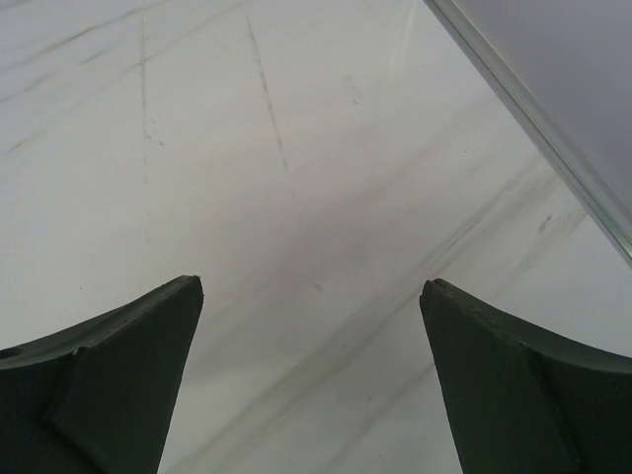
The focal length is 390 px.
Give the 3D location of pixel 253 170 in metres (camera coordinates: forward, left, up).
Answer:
(0.254, 0.043, 0.045)

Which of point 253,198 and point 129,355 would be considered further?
point 253,198

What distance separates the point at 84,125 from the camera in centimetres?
27.3

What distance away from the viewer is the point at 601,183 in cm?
25.4

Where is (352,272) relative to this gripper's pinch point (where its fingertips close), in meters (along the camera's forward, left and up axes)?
(0.068, -0.024, 0.000)

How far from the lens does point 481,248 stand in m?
0.226

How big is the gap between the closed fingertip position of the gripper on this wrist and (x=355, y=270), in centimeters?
7.3

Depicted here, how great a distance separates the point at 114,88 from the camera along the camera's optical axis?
0.292m

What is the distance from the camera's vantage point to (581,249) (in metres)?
0.227

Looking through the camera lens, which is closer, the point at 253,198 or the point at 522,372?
the point at 522,372

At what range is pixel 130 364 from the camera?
93 millimetres

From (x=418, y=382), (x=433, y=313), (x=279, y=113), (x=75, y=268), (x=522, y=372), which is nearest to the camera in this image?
(x=522, y=372)

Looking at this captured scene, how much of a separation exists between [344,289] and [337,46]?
21.7cm

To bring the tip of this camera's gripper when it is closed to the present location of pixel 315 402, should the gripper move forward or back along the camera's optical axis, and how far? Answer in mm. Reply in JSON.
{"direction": "forward", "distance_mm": 34}

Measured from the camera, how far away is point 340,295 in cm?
21.0

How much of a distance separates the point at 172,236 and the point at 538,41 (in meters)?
0.303

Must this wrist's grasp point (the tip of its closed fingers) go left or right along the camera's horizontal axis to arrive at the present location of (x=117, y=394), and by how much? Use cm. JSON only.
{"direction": "left", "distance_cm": 4.0}

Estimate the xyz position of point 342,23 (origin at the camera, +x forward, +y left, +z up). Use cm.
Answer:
(33.8, -2.0, 19.0)

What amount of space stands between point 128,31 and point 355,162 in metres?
0.234

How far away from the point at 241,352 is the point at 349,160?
140 mm

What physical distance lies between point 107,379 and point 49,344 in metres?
0.014

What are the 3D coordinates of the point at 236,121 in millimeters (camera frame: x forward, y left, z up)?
(276, 59, 84)

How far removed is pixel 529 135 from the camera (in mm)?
275

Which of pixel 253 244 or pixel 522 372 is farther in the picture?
pixel 253 244

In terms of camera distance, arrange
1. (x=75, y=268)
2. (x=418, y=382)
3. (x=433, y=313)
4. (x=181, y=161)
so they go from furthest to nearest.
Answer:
1. (x=181, y=161)
2. (x=75, y=268)
3. (x=418, y=382)
4. (x=433, y=313)

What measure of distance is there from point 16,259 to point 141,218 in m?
0.071

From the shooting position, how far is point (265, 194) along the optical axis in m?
0.244
